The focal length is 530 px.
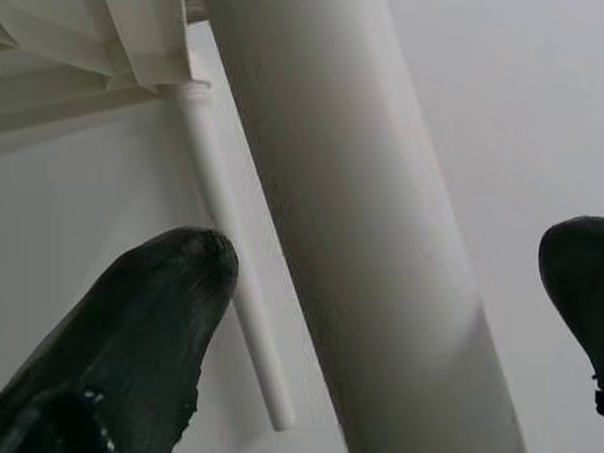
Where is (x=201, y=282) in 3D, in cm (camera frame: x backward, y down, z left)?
(-8.6, 0.9, 1.6)

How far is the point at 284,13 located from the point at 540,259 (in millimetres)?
66

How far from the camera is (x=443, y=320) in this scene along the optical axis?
0.261ft

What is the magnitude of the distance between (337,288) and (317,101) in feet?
0.093

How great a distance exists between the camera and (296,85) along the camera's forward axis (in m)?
0.079

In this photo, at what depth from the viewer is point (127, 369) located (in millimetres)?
65

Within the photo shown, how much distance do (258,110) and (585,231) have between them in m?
0.059

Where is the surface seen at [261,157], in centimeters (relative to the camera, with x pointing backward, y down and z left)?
(-8.7, -1.1, 0.7)

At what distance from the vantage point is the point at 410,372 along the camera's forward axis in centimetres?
7.9

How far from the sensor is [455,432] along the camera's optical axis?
0.079 metres

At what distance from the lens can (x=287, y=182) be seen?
83 millimetres

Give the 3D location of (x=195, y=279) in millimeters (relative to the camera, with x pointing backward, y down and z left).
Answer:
(-84, 8, 16)

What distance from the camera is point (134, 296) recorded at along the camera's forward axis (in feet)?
0.234

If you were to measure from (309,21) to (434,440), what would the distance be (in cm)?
6.4

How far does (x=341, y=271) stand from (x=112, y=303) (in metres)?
0.032

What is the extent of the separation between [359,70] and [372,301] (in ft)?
0.113

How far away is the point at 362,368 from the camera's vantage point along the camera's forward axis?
0.081 m

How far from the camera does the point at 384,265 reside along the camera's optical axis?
0.257 feet
